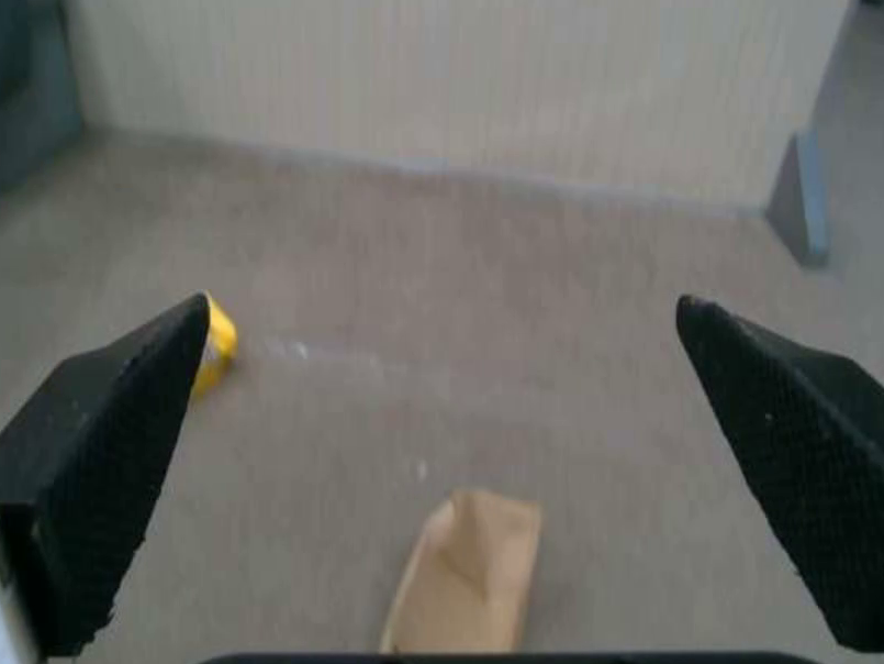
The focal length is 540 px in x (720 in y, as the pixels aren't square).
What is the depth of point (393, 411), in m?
0.548
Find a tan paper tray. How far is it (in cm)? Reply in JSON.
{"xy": [471, 574], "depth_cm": 39.6}
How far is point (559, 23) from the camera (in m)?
0.818
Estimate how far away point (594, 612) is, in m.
0.406
